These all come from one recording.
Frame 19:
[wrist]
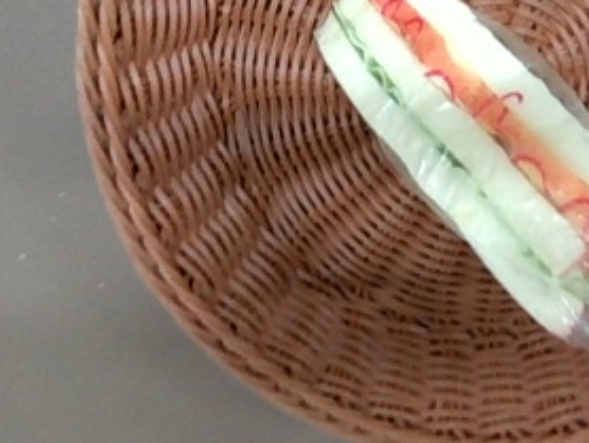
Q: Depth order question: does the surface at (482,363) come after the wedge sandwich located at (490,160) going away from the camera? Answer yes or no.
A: Yes
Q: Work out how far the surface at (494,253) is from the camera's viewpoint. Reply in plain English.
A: Close to 230mm.
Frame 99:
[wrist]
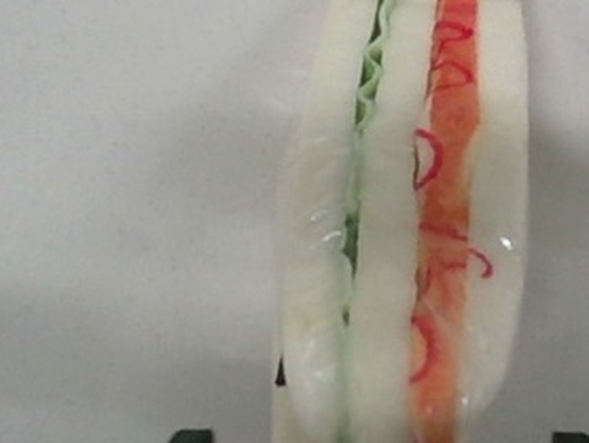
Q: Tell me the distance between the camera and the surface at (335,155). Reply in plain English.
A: It's 175mm away.
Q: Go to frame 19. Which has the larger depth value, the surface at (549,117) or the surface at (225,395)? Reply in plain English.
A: The more distant is the surface at (225,395).
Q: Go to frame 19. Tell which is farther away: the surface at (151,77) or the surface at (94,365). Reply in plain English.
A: The surface at (94,365) is further away.
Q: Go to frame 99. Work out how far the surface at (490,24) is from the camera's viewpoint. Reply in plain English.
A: 190mm from the camera.
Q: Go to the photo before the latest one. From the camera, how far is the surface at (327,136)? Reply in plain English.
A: 329mm, roughly.
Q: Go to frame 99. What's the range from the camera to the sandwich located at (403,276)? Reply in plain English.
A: The depth is 162mm.
